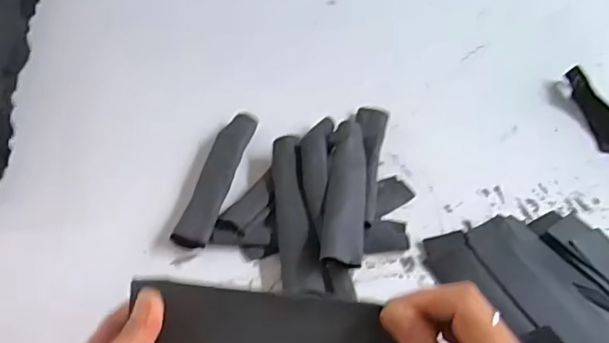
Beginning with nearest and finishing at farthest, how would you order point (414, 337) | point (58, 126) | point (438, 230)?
point (414, 337) < point (438, 230) < point (58, 126)

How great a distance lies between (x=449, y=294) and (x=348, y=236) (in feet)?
0.59

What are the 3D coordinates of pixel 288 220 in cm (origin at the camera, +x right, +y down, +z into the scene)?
(-1.6, 4.7, 50.8)

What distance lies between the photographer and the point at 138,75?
732 mm

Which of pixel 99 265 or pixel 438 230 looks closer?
pixel 99 265

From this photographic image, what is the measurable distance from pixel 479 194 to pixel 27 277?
1.502 feet

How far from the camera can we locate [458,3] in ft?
2.85

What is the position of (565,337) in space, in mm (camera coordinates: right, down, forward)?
(225, 142, 457)

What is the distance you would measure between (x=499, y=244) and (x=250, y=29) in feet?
1.72

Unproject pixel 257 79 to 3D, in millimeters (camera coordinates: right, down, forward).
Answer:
(-68, -131, 760)

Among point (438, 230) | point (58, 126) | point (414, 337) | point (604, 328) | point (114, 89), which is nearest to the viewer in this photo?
point (414, 337)

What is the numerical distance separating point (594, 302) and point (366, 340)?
11.03 inches

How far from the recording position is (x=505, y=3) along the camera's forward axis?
2.791 feet

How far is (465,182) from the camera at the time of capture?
59.1 cm

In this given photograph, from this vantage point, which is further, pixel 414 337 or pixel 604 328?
pixel 604 328

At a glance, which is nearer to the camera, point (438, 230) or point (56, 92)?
point (438, 230)

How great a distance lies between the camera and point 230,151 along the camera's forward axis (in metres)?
0.58

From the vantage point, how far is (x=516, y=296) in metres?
0.49

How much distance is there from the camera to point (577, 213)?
56.9 centimetres

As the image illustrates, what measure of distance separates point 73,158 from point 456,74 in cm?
52.6

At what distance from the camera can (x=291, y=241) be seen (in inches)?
19.34

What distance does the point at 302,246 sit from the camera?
486 mm

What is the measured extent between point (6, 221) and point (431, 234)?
1.387ft
